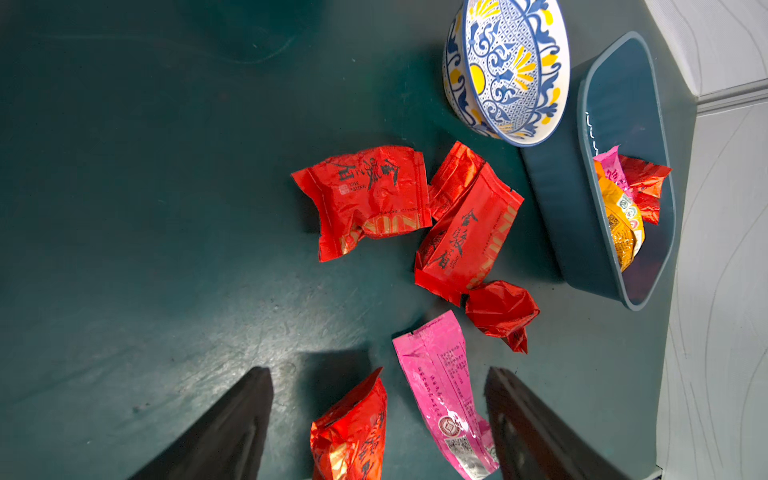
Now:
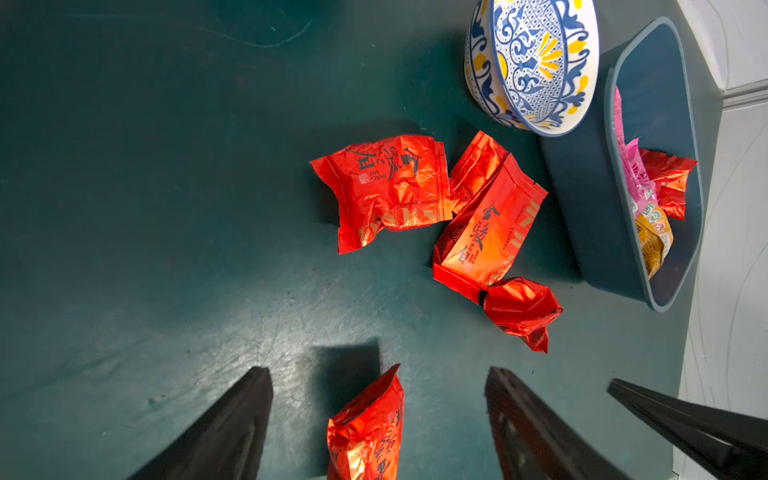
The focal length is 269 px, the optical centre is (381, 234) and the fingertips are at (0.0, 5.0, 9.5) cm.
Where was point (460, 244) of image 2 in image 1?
[440, 250]
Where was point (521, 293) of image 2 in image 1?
[501, 296]
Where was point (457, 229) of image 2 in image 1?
[437, 235]
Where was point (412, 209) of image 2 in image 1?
[392, 217]
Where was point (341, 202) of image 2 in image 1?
[322, 212]
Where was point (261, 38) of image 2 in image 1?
[243, 54]
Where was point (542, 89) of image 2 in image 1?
[518, 99]
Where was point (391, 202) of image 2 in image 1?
[371, 211]
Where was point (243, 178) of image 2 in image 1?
[225, 190]
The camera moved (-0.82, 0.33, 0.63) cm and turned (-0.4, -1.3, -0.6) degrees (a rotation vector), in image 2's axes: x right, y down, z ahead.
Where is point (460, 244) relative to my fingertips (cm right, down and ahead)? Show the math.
In image 1: (440, 250)
Lens distortion: small
Corrected for the turn = (440, 250) rotated by (0.4, 1.3, 0.6) degrees = (446, 249)
Shift in x = 446 − 460 = -14 px
Pixels from centre = 446 − 381 = 65 px
Depth = (focal length × move right − pixels from centre × move ahead) ÷ shift = (269 × (-0.82) − 65 × 0.63) ÷ (-14) = (-220.58 − 40.95) ÷ (-14) = -261.53 ÷ (-14) = 18.7 cm
Right of the camera = (x − centre x) × depth ÷ focal length = (460 − 381) × 18.7 ÷ 269 = 5.5 cm
Down from the camera = (y − centre y) × depth ÷ focal length = (244 − 234) × 18.7 ÷ 269 = 0.7 cm
Offset = (right, down, depth) − fingertips = (5.5, 0.7, 18.7) − (0.0, 5.0, 9.5) = (5.5, -4.3, 9.2) cm
Between the fingers? no
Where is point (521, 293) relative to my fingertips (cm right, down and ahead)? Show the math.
In image 1: (501, 296)
Lens distortion: small, but non-square pixels can throw off triangulation
Depth by eye ≈ 21.3 cm
Right of the camera ≈ 11.1 cm
Down from the camera ≈ 4.4 cm
Offset = (right, down, depth) − fingertips = (11.1, 4.4, 21.3) − (0.0, 5.0, 9.5) = (11.1, -0.6, 11.8) cm
Between the fingers? no
